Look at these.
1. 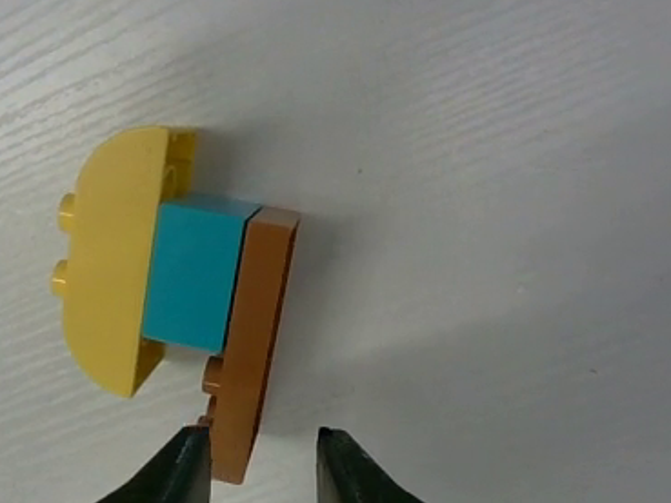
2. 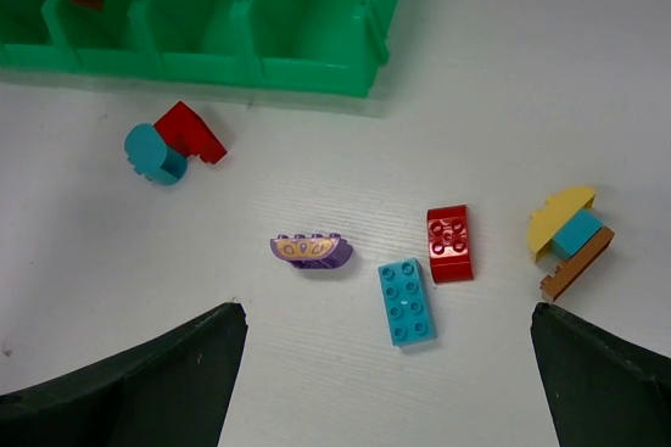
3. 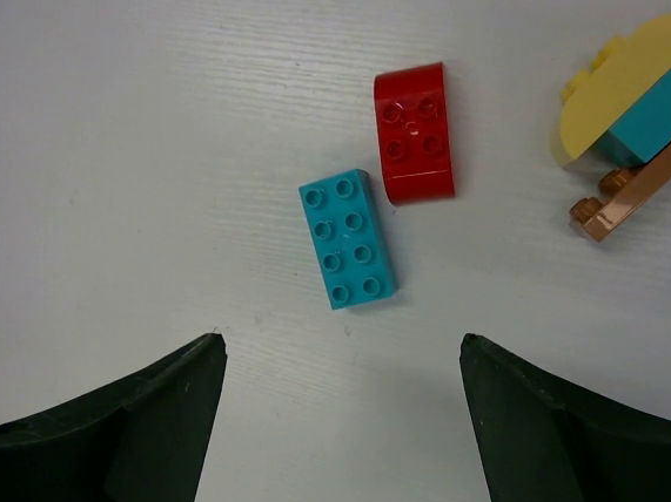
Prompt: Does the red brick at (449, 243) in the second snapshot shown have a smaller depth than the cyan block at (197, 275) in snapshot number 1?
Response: No

